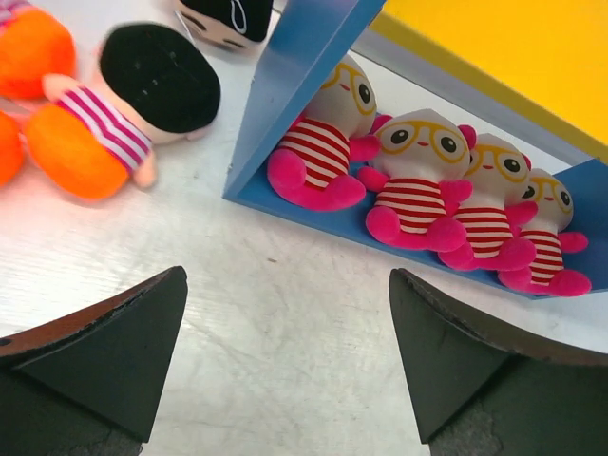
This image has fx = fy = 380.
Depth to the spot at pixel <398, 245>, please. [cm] 45.4 cm.
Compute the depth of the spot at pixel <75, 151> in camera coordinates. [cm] Maybe 29.7 cm.
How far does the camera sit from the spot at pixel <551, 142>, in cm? Roughly 72.5 cm.
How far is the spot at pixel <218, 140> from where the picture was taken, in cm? Depth: 42.8 cm.
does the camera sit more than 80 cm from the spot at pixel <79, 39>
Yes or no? no
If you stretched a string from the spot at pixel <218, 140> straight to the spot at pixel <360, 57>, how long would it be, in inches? The distance is about 11.2 in.
